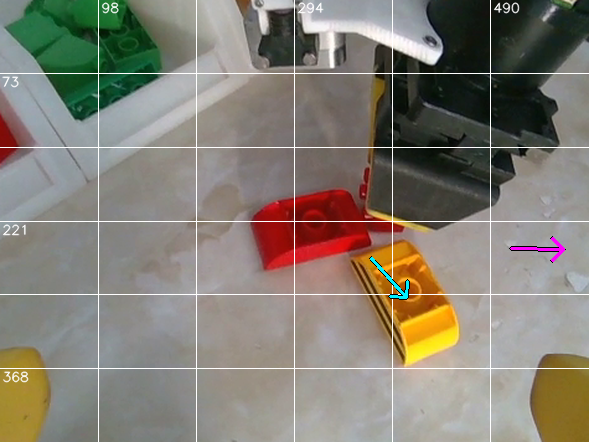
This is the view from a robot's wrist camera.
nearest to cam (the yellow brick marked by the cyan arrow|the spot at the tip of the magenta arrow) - The yellow brick marked by the cyan arrow.
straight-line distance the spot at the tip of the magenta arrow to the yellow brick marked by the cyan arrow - 12 cm.
